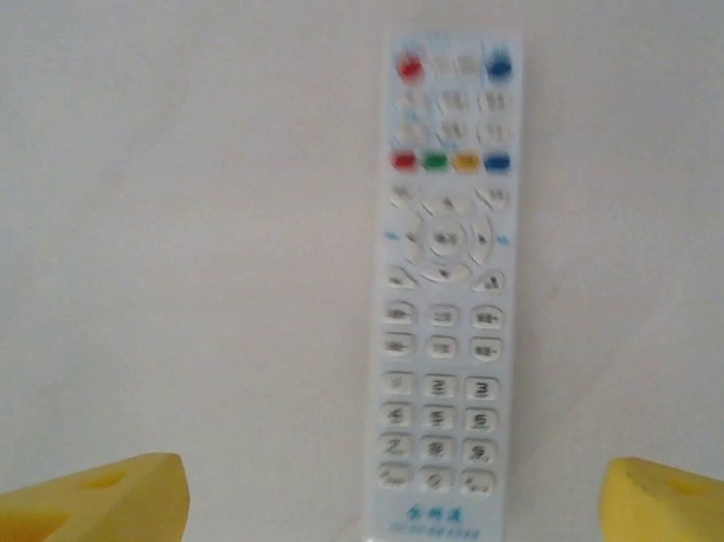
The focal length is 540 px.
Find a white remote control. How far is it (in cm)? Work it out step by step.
Pixel: (439, 392)
Edge pixels: (377, 295), (513, 300)
Size in pixels = √((513 - 377)² + (300 - 295)²) = 136 px
True size ≈ 4.6 cm
Depth = focal length · true size / size in pixels = 540 · 4.6 / 136 = 18.3 cm
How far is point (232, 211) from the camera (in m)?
0.212
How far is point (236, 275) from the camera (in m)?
0.212
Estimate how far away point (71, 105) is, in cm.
21.9
